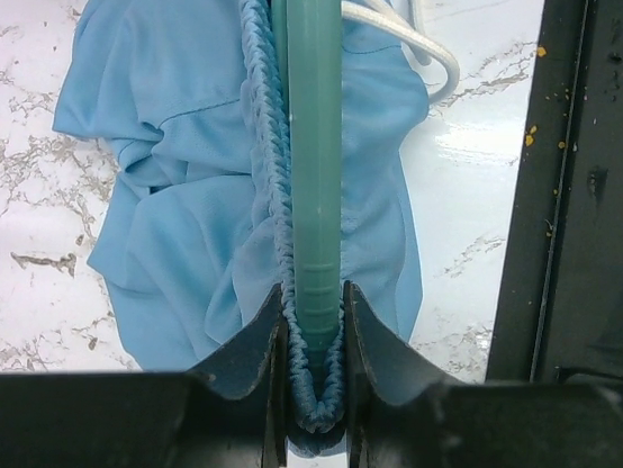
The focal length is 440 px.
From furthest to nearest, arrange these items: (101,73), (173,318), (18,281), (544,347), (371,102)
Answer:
(18,281), (101,73), (173,318), (544,347), (371,102)

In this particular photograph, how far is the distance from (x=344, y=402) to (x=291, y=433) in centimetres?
1.5

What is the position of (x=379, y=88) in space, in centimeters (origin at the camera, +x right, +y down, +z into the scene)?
(3.4, -7.3, 22.0)

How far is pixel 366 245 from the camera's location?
0.192 meters

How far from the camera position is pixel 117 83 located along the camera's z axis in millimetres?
302

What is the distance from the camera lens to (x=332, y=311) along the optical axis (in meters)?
0.110

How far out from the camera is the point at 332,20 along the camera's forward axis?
0.088 metres

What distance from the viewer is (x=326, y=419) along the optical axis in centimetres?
10.4

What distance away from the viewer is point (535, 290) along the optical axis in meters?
0.263

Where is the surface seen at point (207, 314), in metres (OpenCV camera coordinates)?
(-0.063, 0.048, 0.267)

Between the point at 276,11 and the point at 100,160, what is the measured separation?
0.231m

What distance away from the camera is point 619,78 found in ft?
0.828

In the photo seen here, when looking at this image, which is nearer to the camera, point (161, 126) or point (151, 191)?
point (161, 126)

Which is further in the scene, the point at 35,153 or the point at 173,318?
the point at 35,153

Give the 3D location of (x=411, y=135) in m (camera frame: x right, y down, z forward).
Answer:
(0.064, -0.063, 0.283)

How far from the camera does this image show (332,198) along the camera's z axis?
100 mm

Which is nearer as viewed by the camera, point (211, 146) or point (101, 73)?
point (211, 146)

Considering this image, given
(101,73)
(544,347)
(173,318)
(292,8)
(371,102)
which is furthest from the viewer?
(101,73)

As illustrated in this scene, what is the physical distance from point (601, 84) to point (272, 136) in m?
0.220

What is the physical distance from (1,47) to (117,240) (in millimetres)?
205

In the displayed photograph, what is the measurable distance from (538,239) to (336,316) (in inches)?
7.95

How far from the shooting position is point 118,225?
321 millimetres

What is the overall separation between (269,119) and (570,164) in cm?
20.1
